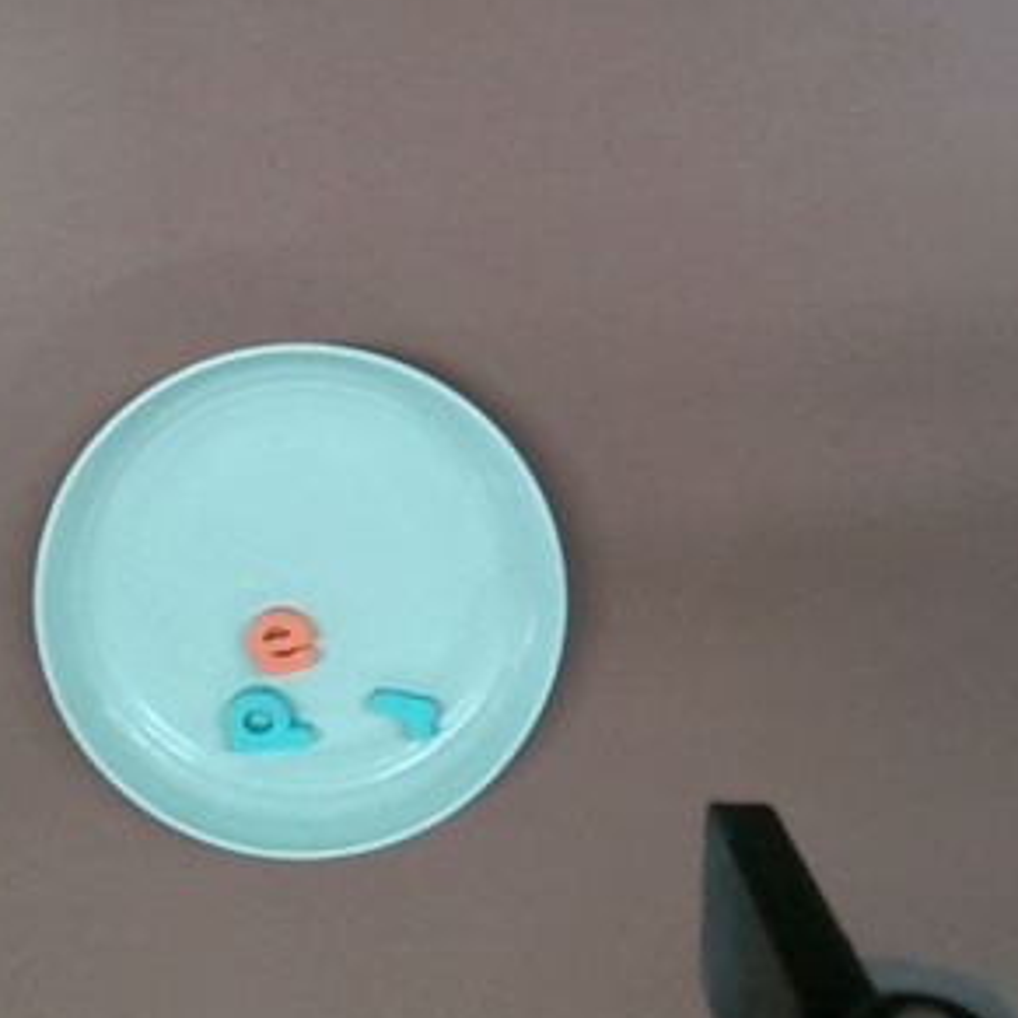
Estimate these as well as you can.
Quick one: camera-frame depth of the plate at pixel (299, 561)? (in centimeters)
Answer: Roughly 52.6 centimeters.
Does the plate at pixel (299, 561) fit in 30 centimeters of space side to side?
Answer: Yes.
